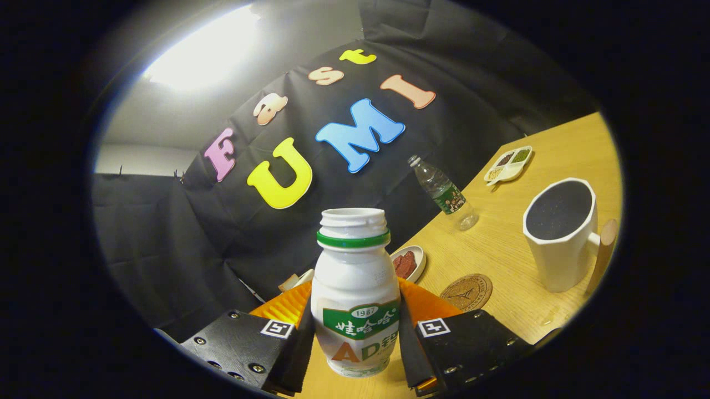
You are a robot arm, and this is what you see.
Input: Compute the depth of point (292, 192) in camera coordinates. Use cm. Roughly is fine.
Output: Looks like 74 centimeters.
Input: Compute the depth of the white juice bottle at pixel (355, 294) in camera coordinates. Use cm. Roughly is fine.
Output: Looks like 9 centimeters.
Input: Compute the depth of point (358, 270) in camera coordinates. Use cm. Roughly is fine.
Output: Looks like 9 centimeters.
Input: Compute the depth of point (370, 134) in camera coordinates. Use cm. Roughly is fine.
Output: Looks like 73 centimeters.
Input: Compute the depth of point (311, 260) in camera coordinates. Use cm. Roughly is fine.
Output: Looks like 72 centimeters.
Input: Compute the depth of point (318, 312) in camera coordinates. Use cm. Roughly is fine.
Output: Looks like 9 centimeters.
